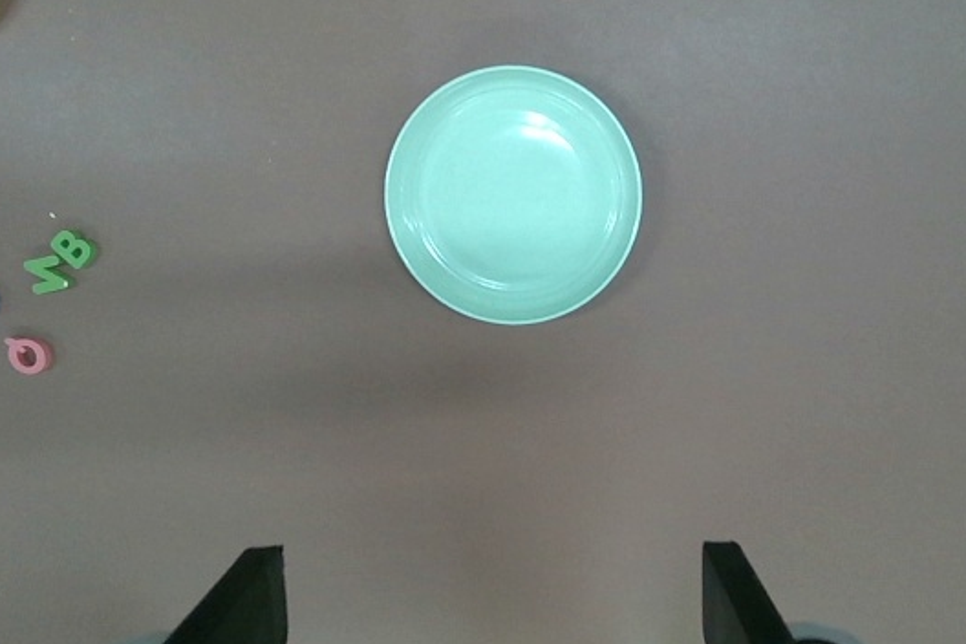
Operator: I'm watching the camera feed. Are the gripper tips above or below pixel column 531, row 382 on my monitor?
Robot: below
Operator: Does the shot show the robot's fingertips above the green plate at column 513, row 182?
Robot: no
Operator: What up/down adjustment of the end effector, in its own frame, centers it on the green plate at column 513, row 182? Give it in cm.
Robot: up 10.6 cm
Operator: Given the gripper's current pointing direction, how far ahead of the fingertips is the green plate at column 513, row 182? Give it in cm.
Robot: 41.3 cm
